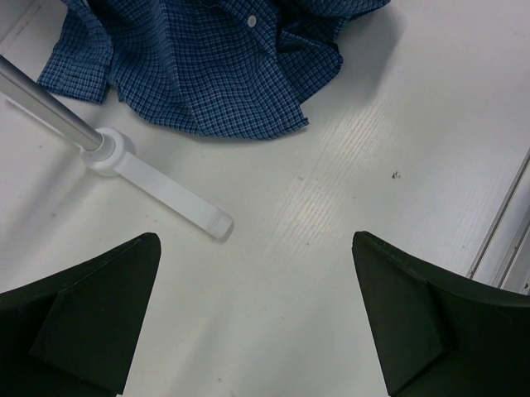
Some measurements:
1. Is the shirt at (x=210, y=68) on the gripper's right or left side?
Left.
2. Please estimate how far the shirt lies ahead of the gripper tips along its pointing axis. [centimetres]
30.0 cm.
